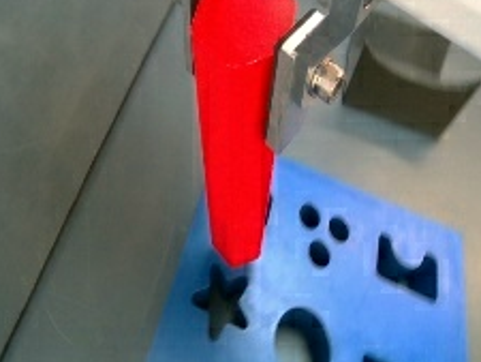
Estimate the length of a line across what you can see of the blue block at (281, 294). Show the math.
True size ~ 23.9 cm
Edge pixels: (172, 294), (462, 294)
Apparent size = 462 - 172 = 290 px
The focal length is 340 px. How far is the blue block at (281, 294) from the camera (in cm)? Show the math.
Depth = focal length * true size / apparent size = 340 * 23.9 / 290 = 28.0 cm
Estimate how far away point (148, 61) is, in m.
0.425
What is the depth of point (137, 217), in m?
0.340
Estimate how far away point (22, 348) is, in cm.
28.6
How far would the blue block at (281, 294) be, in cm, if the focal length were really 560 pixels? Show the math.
Depth = focal length * true size / apparent size = 560 * 23.9 / 290 = 46.2 cm
